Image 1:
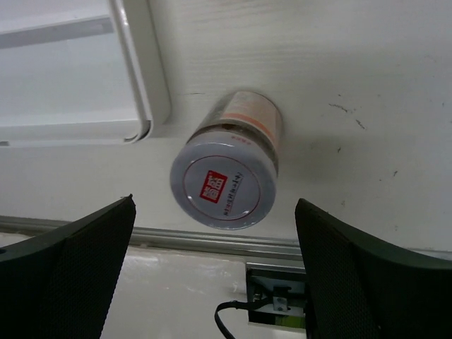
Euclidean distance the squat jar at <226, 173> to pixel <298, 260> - 0.206 m.
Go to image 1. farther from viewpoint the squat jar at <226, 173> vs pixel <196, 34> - Pixel <196, 34>.
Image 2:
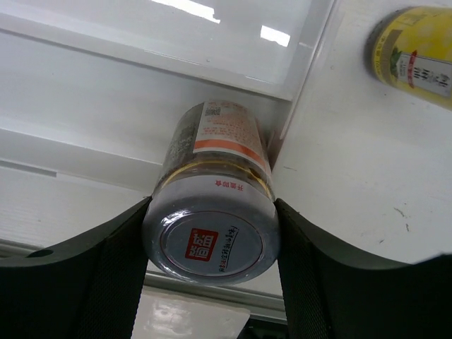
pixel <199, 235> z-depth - 0.114 m.
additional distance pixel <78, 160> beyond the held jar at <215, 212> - 0.109 m.
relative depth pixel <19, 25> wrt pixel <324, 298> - 0.098 m.
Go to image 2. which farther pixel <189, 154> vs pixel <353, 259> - Pixel <189, 154>.
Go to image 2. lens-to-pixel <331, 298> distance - 0.067 m.
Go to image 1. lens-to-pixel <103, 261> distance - 0.111 m.
